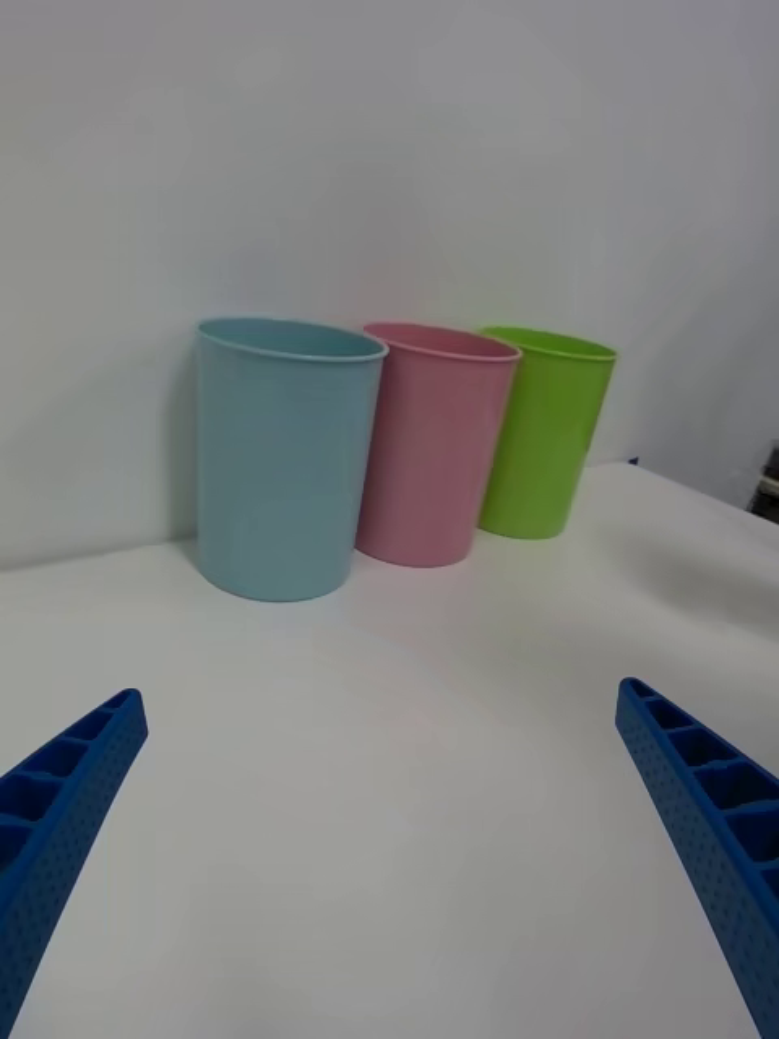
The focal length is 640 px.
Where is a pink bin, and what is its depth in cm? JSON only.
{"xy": [438, 413], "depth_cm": 56.0}
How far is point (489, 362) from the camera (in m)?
0.547
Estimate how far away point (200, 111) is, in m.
0.470
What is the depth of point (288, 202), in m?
0.539
